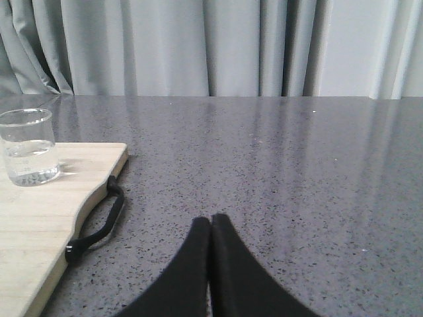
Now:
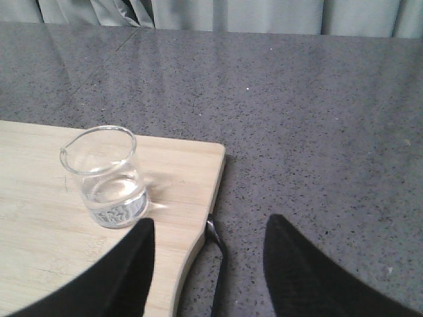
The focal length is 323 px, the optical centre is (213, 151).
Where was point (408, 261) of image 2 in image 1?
[252, 191]
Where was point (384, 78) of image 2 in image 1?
[250, 114]
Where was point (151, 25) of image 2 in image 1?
[70, 92]
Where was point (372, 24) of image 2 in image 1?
[243, 88]
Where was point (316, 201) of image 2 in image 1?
[195, 171]
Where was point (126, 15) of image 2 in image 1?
[48, 84]
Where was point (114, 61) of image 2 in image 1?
hidden
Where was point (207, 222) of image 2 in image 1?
[108, 179]
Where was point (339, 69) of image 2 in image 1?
[219, 112]
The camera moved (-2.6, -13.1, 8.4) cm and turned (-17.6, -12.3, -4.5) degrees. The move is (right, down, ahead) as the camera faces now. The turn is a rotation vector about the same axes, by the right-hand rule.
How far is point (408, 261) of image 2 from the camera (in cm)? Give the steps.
Same point in image 1: (252, 191)
Lens distortion: small
Without the rotation = (252, 191) rotated by (17.6, 12.3, 4.5) degrees = (327, 96)
Disparity in y = 96 - 261 = -165 px
Pixels from centre = 96 - 151 = -55 px
Depth = (focal length · move down - pixels from centre · move ahead) / disparity = (323 · (-13.1) - (-55) · 8.4) / (-165) = (-4231.3 - (-462)) / (-165) = -3769.3 / (-165) = 22.8 cm
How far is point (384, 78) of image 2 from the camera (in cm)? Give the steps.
Same point in image 1: (250, 114)
Lens distortion: small
Without the rotation = (250, 114) rotated by (17.6, 12.3, 4.5) degrees = (338, 7)
Disparity in y = 7 - 78 = -71 px
Pixels from centre = 7 - 151 = -144 px
Depth = (focal length · move down - pixels from centre · move ahead) / disparity = (323 · (-13.1) - (-144) · 8.4) / (-71) = (-4231.3 - (-1209.6)) / (-71) = -3021.7 / (-71) = 42.6 cm
